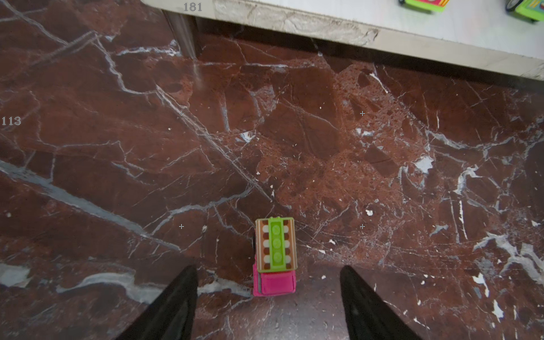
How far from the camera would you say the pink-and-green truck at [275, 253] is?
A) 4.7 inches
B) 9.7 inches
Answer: A)
